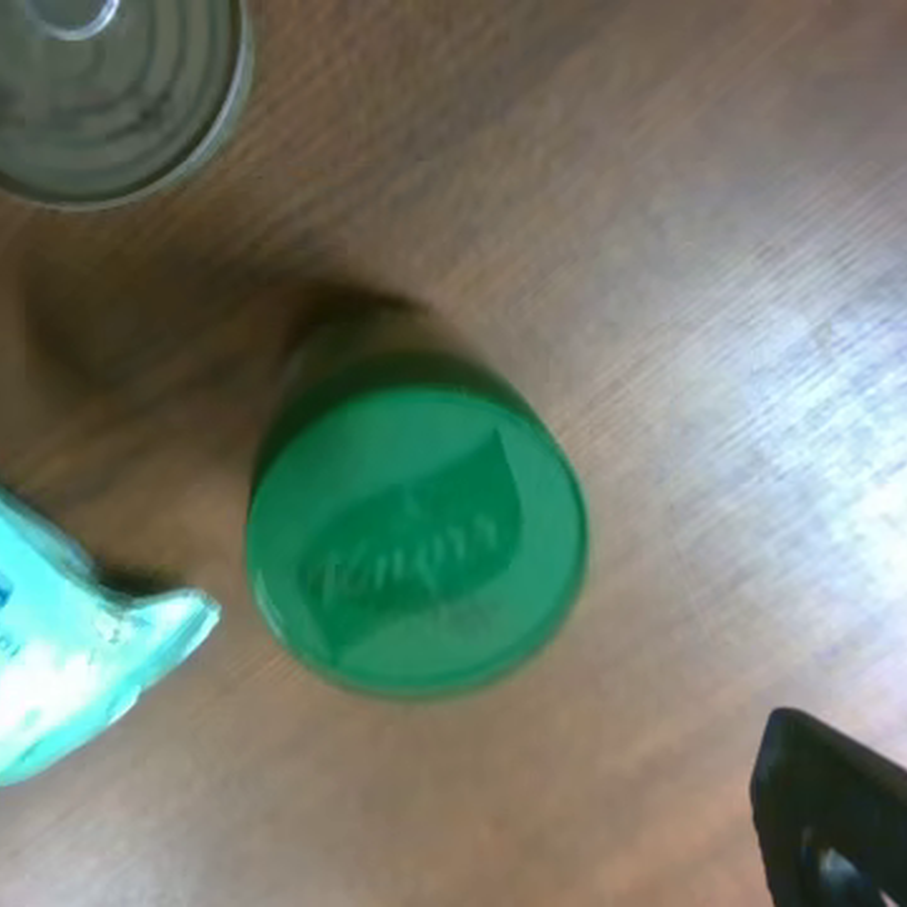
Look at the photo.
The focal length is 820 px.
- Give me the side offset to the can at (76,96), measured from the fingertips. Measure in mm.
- Left 57 mm.
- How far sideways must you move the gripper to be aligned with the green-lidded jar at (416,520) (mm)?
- Right 14 mm.
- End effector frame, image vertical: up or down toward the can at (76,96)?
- Up.
